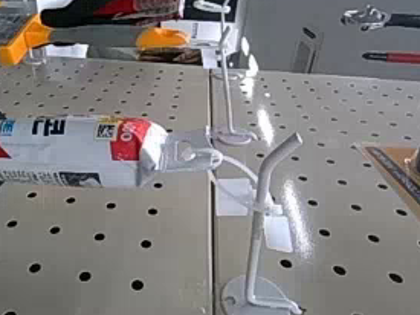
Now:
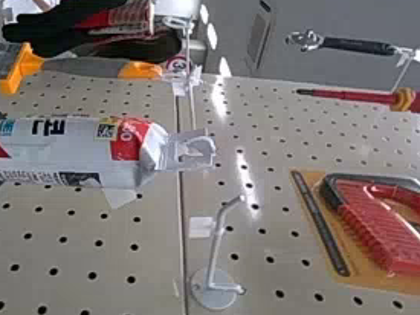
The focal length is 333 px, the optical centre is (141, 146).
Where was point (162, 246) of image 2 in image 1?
[184, 245]
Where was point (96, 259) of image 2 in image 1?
[94, 255]
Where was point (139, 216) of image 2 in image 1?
[156, 208]
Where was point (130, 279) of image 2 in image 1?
[136, 284]
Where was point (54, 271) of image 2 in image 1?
[36, 268]
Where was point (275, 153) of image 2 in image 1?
[335, 145]
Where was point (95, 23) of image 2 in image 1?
[119, 9]
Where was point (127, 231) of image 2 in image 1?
[138, 224]
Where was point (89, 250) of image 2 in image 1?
[85, 244]
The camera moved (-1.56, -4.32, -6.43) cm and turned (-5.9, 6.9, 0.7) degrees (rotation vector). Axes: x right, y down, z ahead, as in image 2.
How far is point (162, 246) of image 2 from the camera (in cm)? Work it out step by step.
Same point in image 1: (184, 245)
Lens distortion: small
Without the rotation = (184, 245) rotated by (5.9, -6.9, -0.7) degrees = (144, 208)
Parallax in y = 208 - 246 = -38 px
Pixels from centre = 208 - 146 = 62 px
Depth = (focal length * move down - pixels from centre * move ahead) / parallax = (333 * (-4.32) - 62 * (-6.43)) / (-38) = (-1438.56 - (-398.66)) / (-38) = -1039.9 / (-38) = 27.4 cm
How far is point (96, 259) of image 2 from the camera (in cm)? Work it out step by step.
Same point in image 1: (94, 255)
Lens distortion: small
Without the rotation = (94, 255) rotated by (5.9, -6.9, -0.7) degrees = (55, 221)
Parallax in x = 55 - 96 = -41 px
Pixels from centre = 55 - 141 = -86 px
Depth = (focal length * move right - pixels from centre * move ahead) / parallax = (333 * (-1.56) - (-86) * (-6.43)) / (-41) = (-519.48 - 552.98) / (-41) = -1072.46 / (-41) = 26.2 cm
